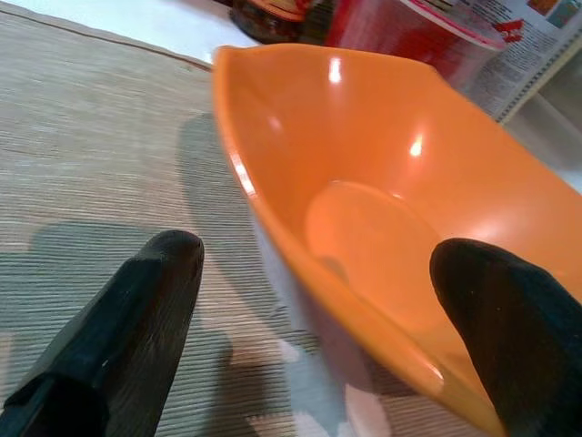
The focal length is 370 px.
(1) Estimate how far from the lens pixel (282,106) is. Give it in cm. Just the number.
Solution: 16.8
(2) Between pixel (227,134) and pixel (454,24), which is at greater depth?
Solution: pixel (454,24)
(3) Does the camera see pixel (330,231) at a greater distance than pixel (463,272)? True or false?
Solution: true
